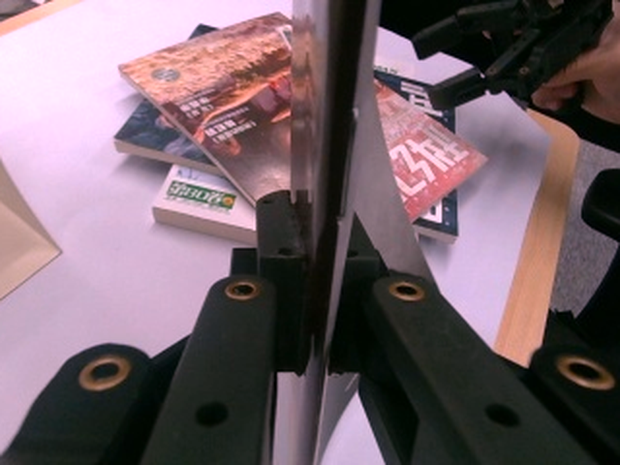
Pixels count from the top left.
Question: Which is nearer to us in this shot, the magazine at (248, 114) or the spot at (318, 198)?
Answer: The spot at (318, 198)

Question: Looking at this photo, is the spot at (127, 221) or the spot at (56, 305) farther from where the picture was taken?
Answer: The spot at (127, 221)

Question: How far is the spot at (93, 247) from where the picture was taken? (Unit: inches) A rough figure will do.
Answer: 11 inches

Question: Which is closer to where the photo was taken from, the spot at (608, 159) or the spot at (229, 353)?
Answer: The spot at (229, 353)

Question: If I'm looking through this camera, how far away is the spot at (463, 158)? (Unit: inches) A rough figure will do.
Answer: 14 inches

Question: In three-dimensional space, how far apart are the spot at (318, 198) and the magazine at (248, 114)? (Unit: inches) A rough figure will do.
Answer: 11 inches

